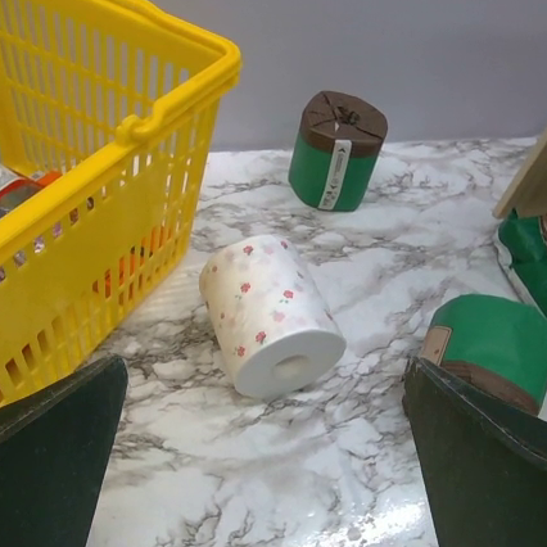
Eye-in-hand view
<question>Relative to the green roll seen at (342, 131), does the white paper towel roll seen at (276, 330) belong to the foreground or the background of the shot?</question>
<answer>The foreground.</answer>
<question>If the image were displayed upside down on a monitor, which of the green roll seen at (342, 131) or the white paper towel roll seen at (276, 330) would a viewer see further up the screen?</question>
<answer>The white paper towel roll.</answer>
